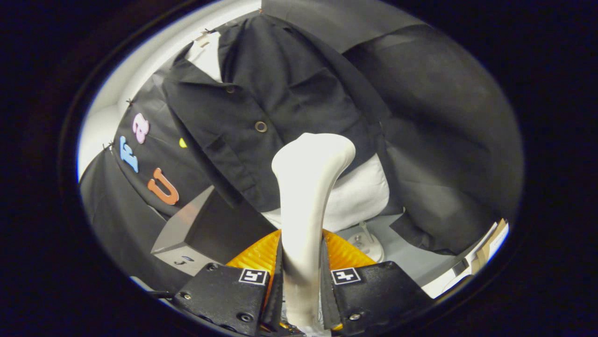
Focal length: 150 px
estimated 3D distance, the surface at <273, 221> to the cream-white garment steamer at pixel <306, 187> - 0.307 metres.
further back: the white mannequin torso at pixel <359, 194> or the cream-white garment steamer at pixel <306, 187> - The white mannequin torso.
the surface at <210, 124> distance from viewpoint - 0.283 metres.
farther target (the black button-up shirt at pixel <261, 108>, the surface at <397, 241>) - The surface at <397, 241>.
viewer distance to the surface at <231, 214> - 0.445 metres.
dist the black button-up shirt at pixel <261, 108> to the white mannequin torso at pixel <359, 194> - 0.303 metres.
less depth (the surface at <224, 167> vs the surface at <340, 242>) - The surface at <340, 242>.
